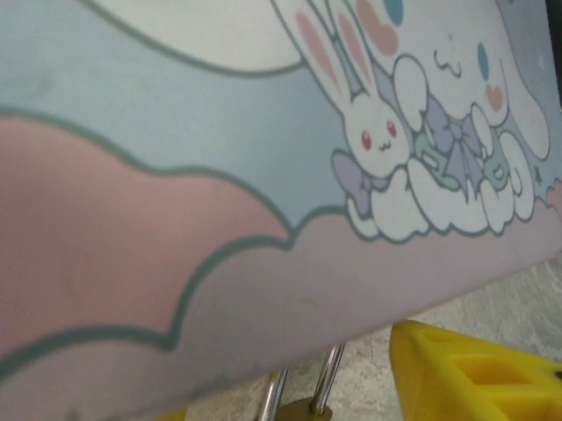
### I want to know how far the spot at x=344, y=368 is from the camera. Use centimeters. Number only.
14.0

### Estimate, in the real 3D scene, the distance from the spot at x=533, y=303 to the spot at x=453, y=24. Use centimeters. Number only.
32.3

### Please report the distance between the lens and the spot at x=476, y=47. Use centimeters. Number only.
7.1

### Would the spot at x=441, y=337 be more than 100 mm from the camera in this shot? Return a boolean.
False

